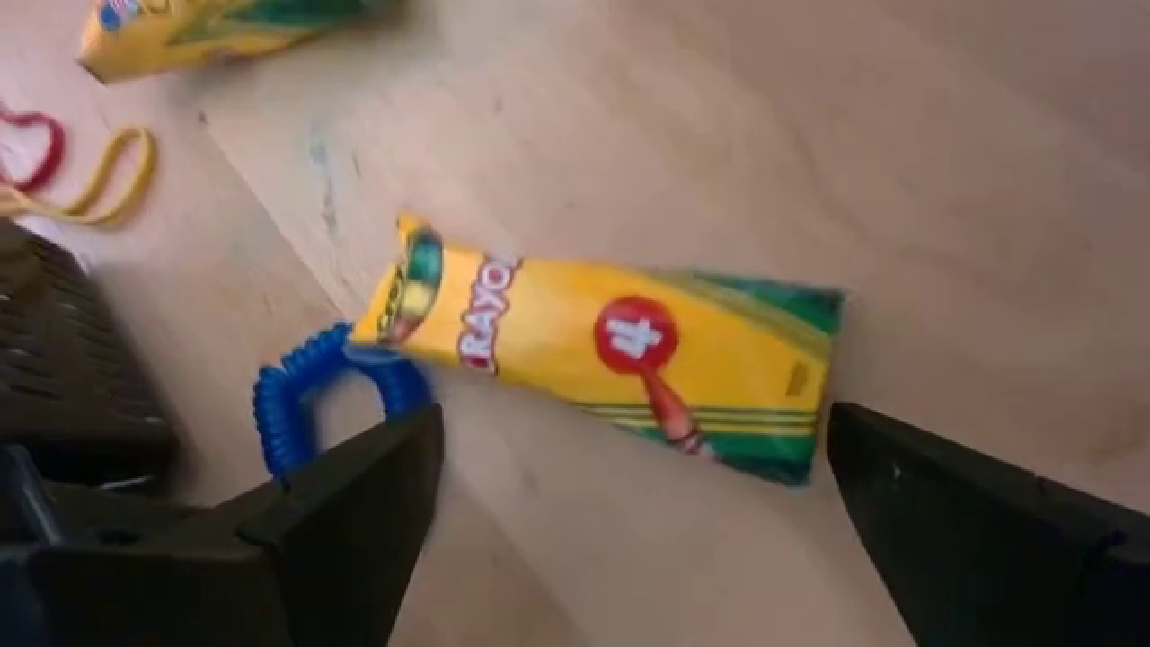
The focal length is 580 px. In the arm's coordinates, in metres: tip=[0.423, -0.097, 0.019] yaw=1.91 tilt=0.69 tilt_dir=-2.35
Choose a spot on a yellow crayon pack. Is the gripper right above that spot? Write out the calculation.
Yellow crayon pack: pixel (602, 351)
Going straight down, the gripper lands at: (634, 424)
Error right in the image ≈ -0.003 m
Error up in the image ≈ 0.012 m
Image right, in the arm's axes = (cos(yaw), sin(yaw)) = (cos(1.91), sin(1.91)) = (-0.333, 0.943)
Image up, in the arm's axes = (-sin(yaw), cos(yaw)) = (-0.943, -0.333)
Move = error right × image right + error up × image up = -0.003 × (-0.333, 0.943) + 0.012 × (-0.943, -0.333) = (-0.010, -0.007) m
New position = tip + move = (0.423, -0.097) + (-0.010, -0.007) = (0.413, -0.104) m
Length of the move = √((-0.010)² + (-0.007)²) = 0.012 m
Lined up (within 0.02 m)? 0.012 < 0.02, so yes
